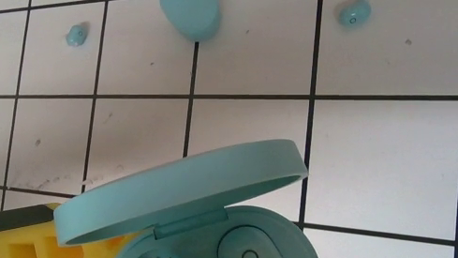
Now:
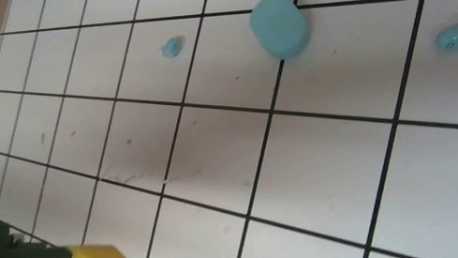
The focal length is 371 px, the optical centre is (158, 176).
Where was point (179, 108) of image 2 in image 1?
[91, 100]
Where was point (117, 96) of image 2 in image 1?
[18, 92]
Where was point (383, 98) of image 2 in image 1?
[298, 76]
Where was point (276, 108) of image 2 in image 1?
[196, 92]
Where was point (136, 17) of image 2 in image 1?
[31, 3]
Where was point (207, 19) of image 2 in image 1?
[112, 3]
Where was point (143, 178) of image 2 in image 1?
[59, 182]
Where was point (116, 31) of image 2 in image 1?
[10, 20]
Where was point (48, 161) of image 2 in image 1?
out of view
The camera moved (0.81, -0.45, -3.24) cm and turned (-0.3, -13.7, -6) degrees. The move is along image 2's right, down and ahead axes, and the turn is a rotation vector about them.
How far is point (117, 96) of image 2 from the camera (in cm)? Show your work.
Same point in image 1: (18, 92)
Lens distortion: small
Without the rotation = (18, 92) rotated by (0.3, 13.7, 6) degrees = (121, 86)
Parallax in y = 86 − 96 = -10 px
Pixels from centre = 86 − 176 = -90 px
Depth = (focal length × move down − pixels from centre × move ahead) ÷ parallax = (371 × (-0.45) − (-90) × (-3.24)) ÷ (-10) = (-166.95 − 291.6) ÷ (-10) = -458.55 ÷ (-10) = 45.9 cm
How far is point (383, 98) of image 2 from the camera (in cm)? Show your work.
Same point in image 1: (298, 76)
Lens distortion: small
Without the rotation = (298, 76) rotated by (0.3, 13.7, 6) degrees = (424, 82)
Parallax in x = 424 − 383 = 41 px
Pixels from centre = 424 − 158 = 266 px
Depth = (focal length × move right − pixels from centre × move ahead) ÷ parallax = (371 × 0.81 − 266 × (-3.24)) ÷ 41 = (300.51 − (-861.84)) ÷ 41 = 1162.35 ÷ 41 = 28.3 cm
